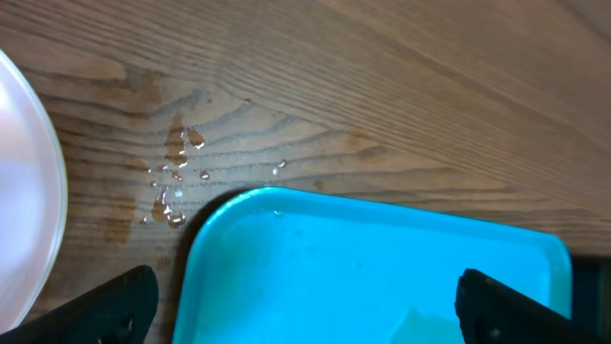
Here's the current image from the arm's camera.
Check whether the turquoise tray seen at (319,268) sits less than 0.2 m away from the jaw tips. -> yes
how far in front of the tool tip is the white plate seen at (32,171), along the approach
(Unit: m) Round it. Just the number. -> 0.05
Does the end effector need a leftward or rightward shift to align with the white plate? -> left
